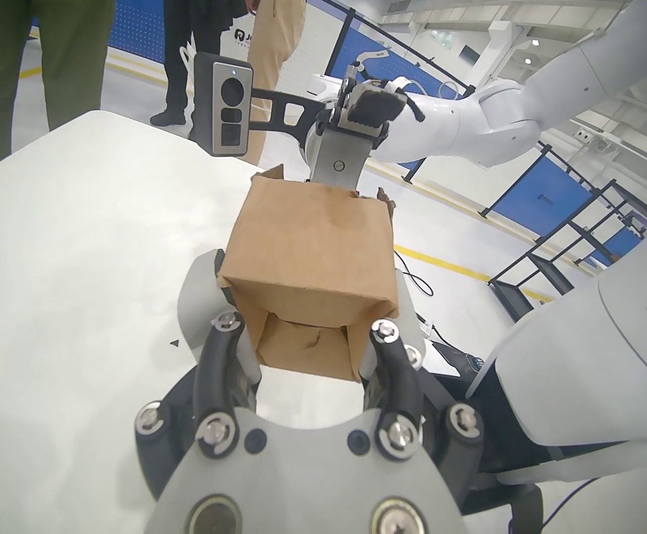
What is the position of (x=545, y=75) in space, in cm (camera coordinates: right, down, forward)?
(33.0, -27.3, 29.8)

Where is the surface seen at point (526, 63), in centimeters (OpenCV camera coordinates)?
(366.9, -350.9, 363.2)

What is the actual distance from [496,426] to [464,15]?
612.5 centimetres

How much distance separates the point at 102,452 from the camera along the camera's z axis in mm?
161

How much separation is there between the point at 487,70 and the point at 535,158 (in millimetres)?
1658

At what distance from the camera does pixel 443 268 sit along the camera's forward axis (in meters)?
1.990

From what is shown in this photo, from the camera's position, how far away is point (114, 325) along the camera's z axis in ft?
0.725

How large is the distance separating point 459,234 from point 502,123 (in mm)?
2724

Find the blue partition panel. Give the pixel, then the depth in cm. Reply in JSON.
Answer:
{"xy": [556, 203], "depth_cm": 346.2}

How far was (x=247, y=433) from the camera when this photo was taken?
2.35 inches

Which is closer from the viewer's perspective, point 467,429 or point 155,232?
point 467,429

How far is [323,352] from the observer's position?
0.456 ft

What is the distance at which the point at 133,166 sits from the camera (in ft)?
1.237

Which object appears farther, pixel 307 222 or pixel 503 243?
pixel 503 243

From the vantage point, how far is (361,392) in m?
0.286

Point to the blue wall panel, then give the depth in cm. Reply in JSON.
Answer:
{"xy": [141, 30], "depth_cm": 201.9}

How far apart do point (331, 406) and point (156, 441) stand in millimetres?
231

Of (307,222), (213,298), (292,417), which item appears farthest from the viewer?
(292,417)

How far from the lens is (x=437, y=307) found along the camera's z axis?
1.602 m
